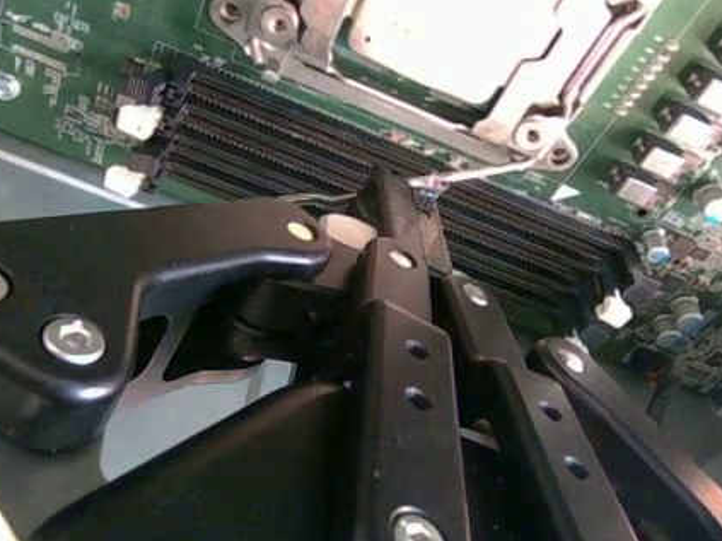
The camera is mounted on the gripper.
[request] What is the distance between the camera and pixel column 227, row 514?
(A) 6.5 cm
(B) 9.5 cm
(C) 4.4 cm
[reply] (A)
[request] What is the distance between the camera and pixel column 584, row 227?
(A) 19.9 cm
(B) 32.7 cm
(C) 7.3 cm
(D) 12.1 cm
[reply] (A)
[request] What is the distance between the camera and pixel column 564, row 478?
(A) 17.5 cm
(B) 8.1 cm
[reply] (B)
[request] What is the distance between the camera and pixel column 70, row 127?
(A) 8.8 cm
(B) 19.0 cm
(C) 41.1 cm
[reply] (B)
